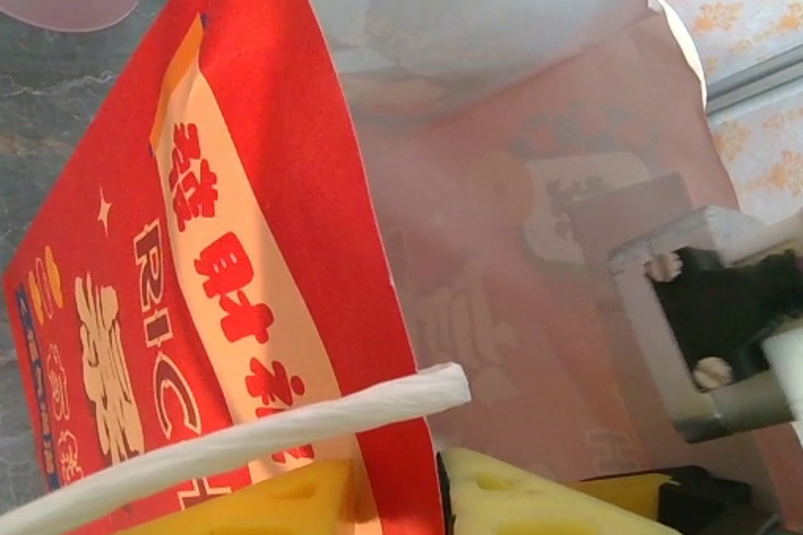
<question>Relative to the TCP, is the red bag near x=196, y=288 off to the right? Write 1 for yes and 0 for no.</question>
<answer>0</answer>
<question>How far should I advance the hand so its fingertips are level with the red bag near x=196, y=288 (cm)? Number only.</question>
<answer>5.1</answer>
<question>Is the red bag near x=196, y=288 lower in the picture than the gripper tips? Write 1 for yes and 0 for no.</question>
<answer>0</answer>
